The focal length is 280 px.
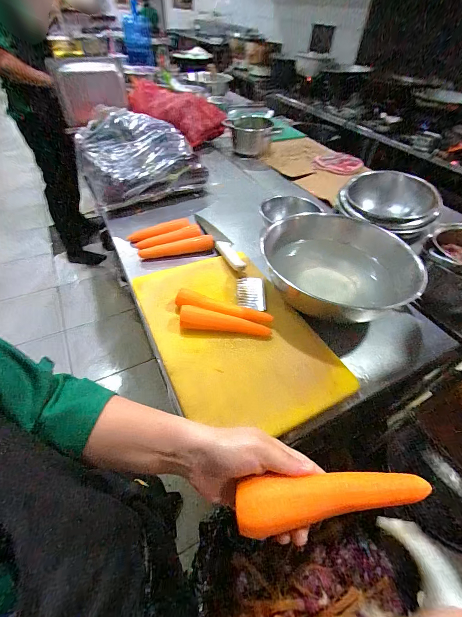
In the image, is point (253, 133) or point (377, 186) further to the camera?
point (253, 133)

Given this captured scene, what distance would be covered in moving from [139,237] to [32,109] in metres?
1.47

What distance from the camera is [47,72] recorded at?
1321 millimetres

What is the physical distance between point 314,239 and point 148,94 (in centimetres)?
133.8

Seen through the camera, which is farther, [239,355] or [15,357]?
[239,355]

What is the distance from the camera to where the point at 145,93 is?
146.3 cm

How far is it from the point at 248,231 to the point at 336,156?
88.0cm

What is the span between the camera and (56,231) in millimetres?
2255

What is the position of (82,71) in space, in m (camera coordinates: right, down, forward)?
(-0.711, -1.137, 1.338)

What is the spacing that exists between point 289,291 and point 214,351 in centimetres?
21.9

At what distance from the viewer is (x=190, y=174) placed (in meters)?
0.97

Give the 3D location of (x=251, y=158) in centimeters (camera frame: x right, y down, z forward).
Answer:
(10.1, -74.3, 138.8)

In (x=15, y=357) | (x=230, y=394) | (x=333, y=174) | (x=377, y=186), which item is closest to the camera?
(x=15, y=357)

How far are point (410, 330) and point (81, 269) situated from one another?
2046mm

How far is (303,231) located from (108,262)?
155.0 cm

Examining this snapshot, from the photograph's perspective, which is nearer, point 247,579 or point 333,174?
point 247,579

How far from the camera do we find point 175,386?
48.7cm

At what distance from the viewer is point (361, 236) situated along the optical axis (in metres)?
0.70

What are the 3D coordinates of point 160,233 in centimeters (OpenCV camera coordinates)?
(-20.1, -21.4, 79.4)

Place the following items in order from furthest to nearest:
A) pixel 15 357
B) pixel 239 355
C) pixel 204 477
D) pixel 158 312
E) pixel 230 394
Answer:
1. pixel 158 312
2. pixel 239 355
3. pixel 230 394
4. pixel 15 357
5. pixel 204 477

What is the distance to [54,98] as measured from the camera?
138.1 centimetres

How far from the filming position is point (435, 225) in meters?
0.71

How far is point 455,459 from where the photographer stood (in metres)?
0.83
